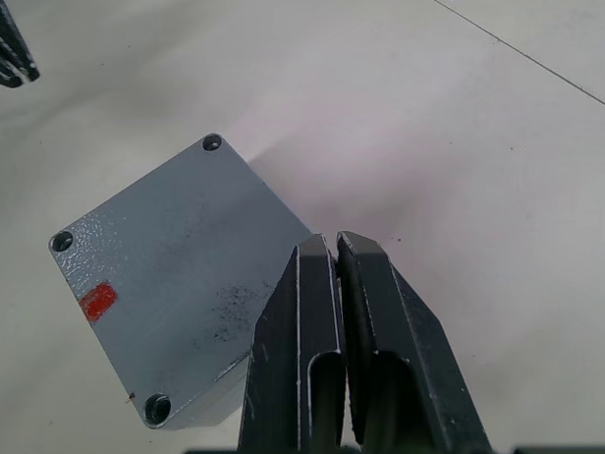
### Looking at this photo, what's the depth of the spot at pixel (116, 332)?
4.5 inches

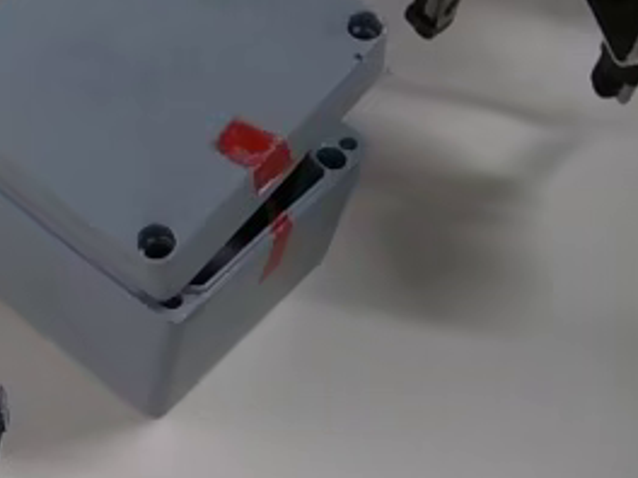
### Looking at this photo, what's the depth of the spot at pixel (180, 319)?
7.4 inches

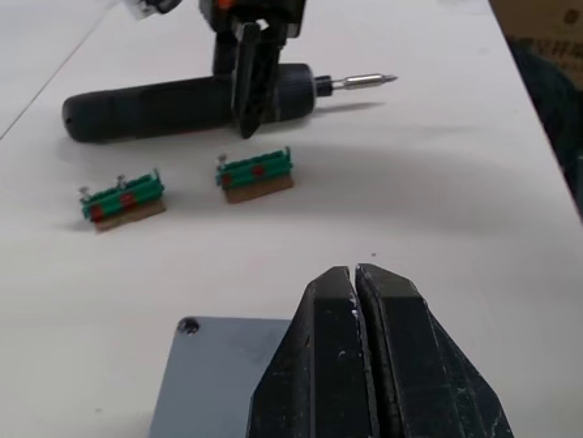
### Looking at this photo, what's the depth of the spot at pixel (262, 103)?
12.3 inches

